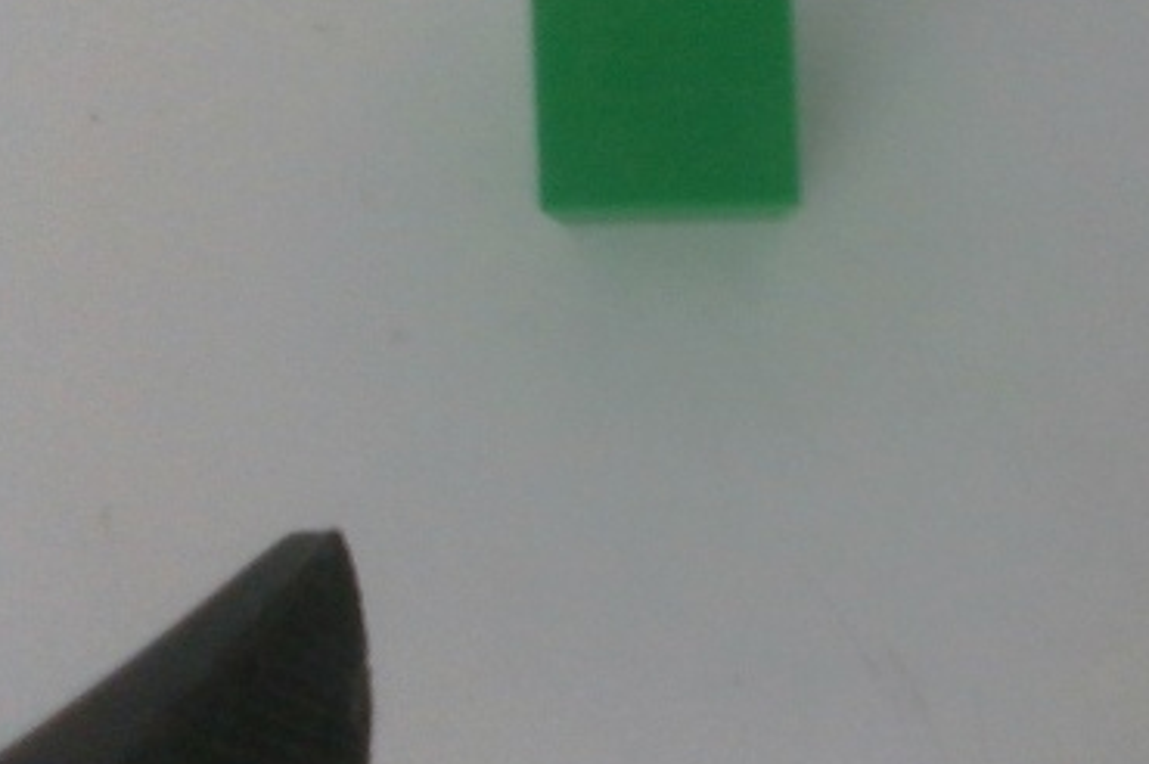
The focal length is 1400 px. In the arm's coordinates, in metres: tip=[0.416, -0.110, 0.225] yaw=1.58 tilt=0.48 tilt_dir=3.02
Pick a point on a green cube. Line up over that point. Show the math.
Green cube: pixel (666, 17)
Going straight down, the gripper lands at: (736, 483)
Error right in the image ~ -0.011 m
Error up in the image ~ 0.090 m
Image right, in the arm's axes = (cos(yaw), sin(yaw)) = (cos(1.58), sin(1.58)) = (-0.009, 1.000)
Image up, in the arm's axes = (-sin(yaw), cos(yaw)) = (-1.000, -0.009)
Move = error right * image right + error up * image up = -0.011 * (-0.009, 1.000) + 0.090 * (-1.000, -0.009) = (-0.090, -0.012) m
Target = tip + move = (0.416, -0.110) + (-0.090, -0.012) = (0.326, -0.122) m
Distance to move = sqrt((-0.090)**2 + (-0.012)**2) = 0.091 m
Lined up before the move (within 0.02 m)? 0.091 >= 0.02, so no
